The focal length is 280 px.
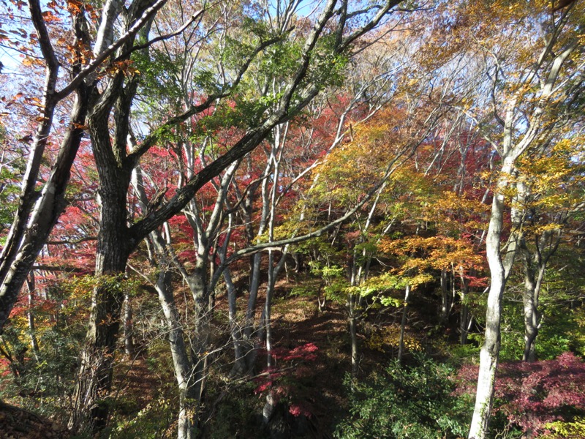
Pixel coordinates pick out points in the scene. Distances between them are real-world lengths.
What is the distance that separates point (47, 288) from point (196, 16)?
7377 millimetres

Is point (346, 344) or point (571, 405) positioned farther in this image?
point (346, 344)

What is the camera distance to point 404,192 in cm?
823

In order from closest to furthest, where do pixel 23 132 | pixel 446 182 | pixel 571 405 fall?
pixel 571 405, pixel 23 132, pixel 446 182

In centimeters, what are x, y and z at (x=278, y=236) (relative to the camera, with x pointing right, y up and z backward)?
(-40, -51, -837)

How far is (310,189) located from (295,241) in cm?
350

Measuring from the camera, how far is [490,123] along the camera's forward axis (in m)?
10.3

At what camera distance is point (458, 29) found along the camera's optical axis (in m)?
7.14

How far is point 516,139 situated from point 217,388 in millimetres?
10428

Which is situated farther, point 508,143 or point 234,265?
point 234,265

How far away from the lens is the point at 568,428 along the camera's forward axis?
488cm

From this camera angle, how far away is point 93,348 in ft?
12.7

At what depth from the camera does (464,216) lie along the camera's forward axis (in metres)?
9.59

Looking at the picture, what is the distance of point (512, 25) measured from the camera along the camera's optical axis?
6.52 m

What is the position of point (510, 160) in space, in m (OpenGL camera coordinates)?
(4.75, 1.28, -6.11)

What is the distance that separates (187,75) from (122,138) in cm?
356

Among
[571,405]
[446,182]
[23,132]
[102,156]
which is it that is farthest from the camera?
[446,182]

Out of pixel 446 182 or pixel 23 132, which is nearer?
pixel 23 132

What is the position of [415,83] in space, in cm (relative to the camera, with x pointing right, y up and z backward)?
(393, 433, -897)

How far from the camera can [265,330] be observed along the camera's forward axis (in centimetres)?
922

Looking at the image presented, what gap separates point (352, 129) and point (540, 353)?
9102 millimetres

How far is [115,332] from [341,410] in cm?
612

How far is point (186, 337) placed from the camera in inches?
272
